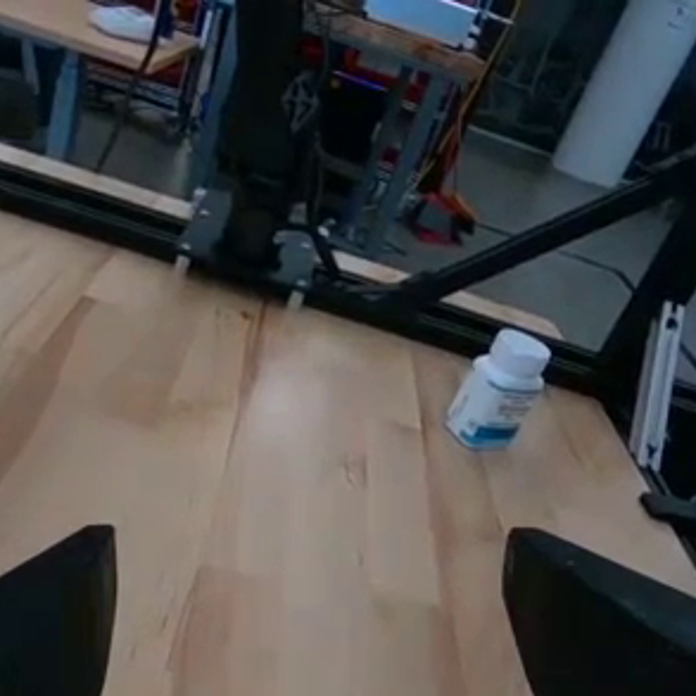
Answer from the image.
1. If the white medicine bottle at column 504, row 383 is the target, which direction of camera turn would correct the aim, right or left?
A) right
B) left
A) right
2. Which half of the frame is the better place to drop a tool that must not touch the white medicine bottle at column 504, row 383, right or left?
A) left
B) right
A) left
